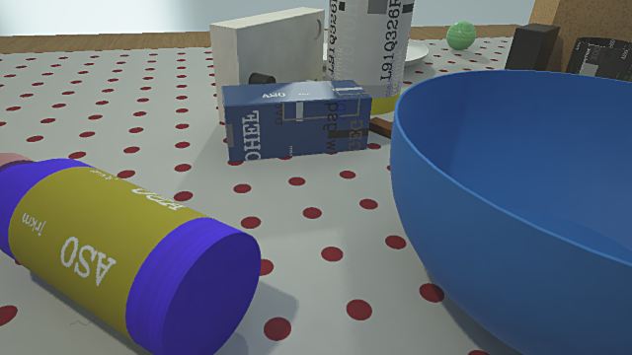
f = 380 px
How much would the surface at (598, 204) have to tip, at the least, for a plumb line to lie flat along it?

approximately 43°

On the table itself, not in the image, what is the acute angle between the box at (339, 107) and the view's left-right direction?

approximately 15°

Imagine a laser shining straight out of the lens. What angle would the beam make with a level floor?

approximately 31°

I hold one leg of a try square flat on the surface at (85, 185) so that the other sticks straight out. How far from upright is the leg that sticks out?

approximately 1°

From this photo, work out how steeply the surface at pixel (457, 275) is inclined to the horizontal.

approximately 75°

